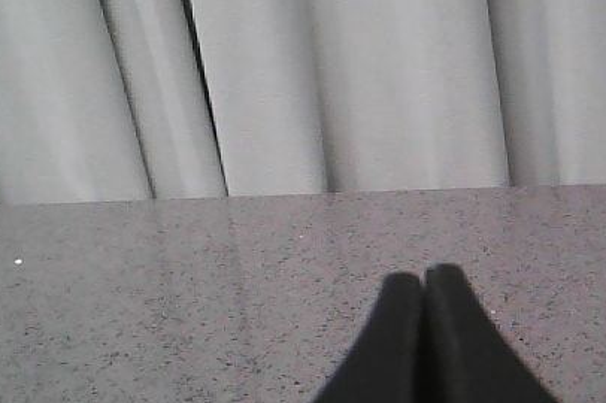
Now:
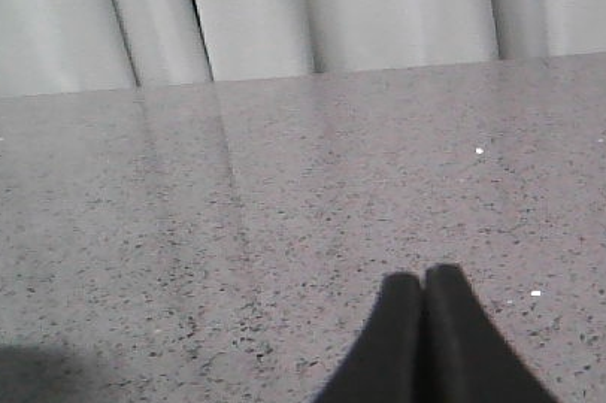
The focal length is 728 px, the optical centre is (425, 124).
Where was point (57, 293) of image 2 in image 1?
out of view
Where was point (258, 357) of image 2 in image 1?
out of view
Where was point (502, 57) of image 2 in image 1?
[513, 185]
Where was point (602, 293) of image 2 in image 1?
out of view
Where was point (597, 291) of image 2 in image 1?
out of view
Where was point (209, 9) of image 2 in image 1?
[227, 126]
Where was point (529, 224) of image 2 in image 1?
out of view
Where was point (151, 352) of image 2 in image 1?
out of view
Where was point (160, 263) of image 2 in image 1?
out of view
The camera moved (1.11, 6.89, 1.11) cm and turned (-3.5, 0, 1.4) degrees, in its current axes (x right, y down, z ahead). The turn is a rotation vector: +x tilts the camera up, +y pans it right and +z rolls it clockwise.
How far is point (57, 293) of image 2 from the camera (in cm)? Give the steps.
Match in image 1: out of view, so can't triangulate
Depth ~ 34.5 cm
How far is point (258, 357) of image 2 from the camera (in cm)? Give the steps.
Match in image 1: out of view, so can't triangulate
Depth ~ 28.0 cm
